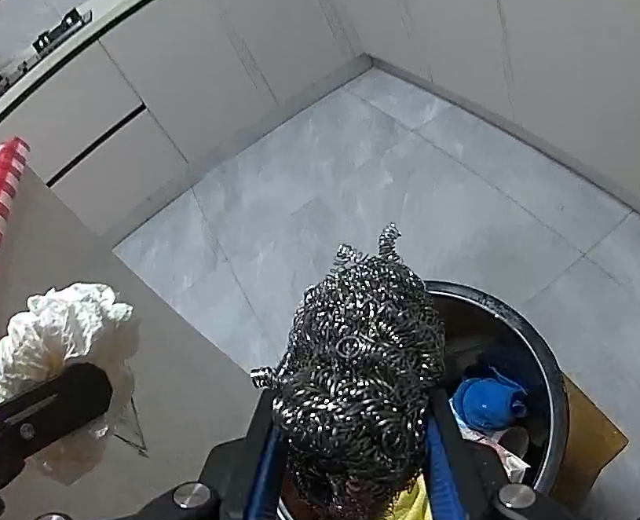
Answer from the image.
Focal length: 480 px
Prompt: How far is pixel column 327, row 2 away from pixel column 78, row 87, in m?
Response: My estimate is 1.009m.

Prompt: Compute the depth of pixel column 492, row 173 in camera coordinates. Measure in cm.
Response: About 136.9cm.

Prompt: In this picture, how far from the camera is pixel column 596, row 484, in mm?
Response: The camera is 758mm from pixel column 596, row 484.

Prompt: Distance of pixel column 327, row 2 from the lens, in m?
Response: Estimated at 1.744m.

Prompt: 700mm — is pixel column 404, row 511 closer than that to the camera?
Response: yes

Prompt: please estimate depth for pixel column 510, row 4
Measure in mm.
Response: Pixel column 510, row 4 sits about 969mm away.

